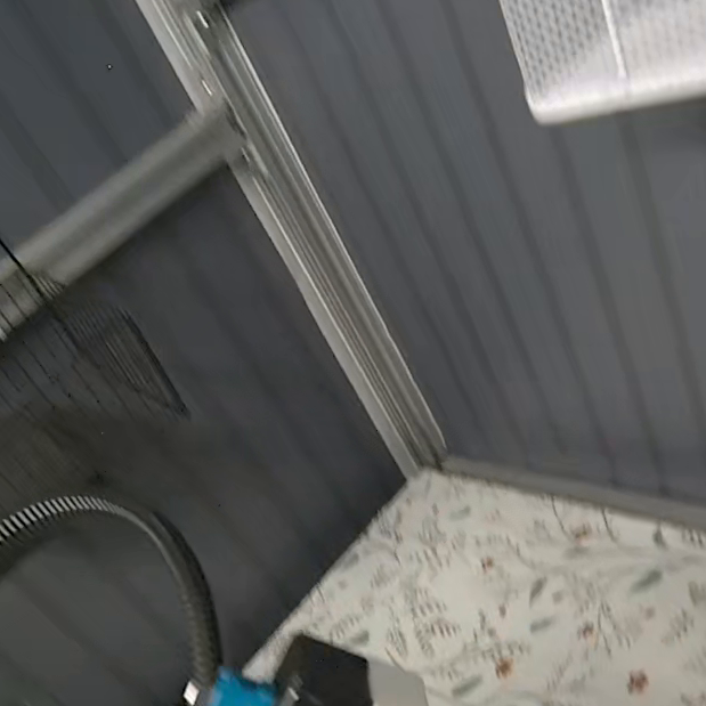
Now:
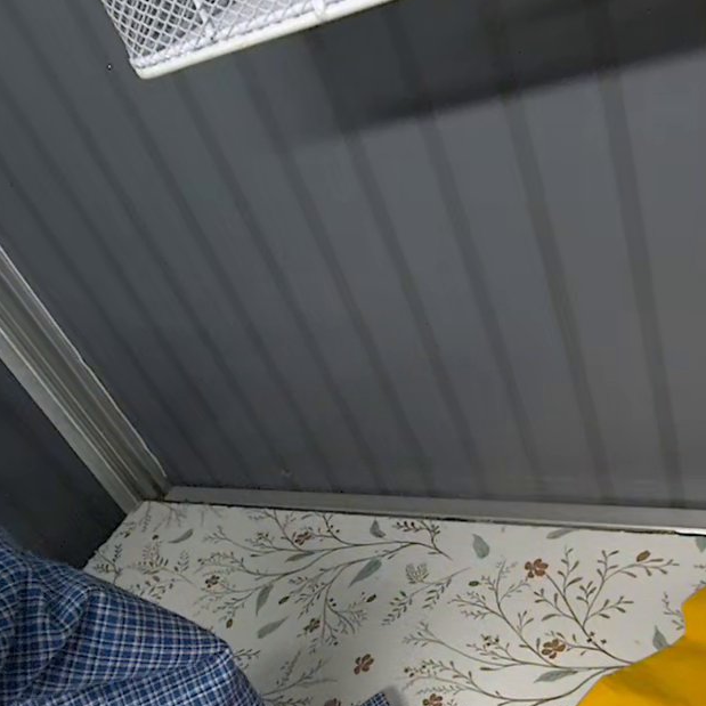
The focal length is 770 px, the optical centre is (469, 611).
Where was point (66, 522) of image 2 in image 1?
[353, 477]
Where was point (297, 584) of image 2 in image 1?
[571, 583]
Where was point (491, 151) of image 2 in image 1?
out of view
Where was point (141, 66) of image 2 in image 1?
[537, 105]
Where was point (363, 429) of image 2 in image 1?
[658, 431]
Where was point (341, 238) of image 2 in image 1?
[678, 246]
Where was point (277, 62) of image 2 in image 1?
hidden
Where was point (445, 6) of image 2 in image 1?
out of view
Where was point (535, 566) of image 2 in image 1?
out of view
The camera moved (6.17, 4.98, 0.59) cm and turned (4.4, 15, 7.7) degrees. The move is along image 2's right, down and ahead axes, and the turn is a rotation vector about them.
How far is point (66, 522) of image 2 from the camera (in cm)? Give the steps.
In image 1: (353, 477)
Lens distortion: small, but non-square pixels can throw off triangulation
Depth by eye ≈ 82.2 cm
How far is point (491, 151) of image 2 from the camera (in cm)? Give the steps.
In image 1: out of view, so can't triangulate
Depth by eye ≈ 45.3 cm
